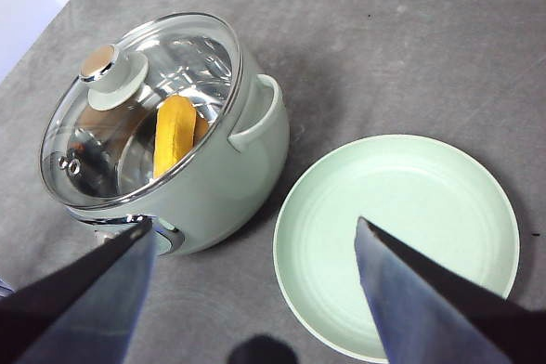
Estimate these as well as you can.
Prompt: In comparison with the lid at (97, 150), is the plate at (417, 186) positioned left or right in the photo?
Response: Right.

Prompt: Determine whether a 40 centimeters forward translation of the gripper moves the fingertips beyond the point level with the plate at (417, 186).
Response: Yep.

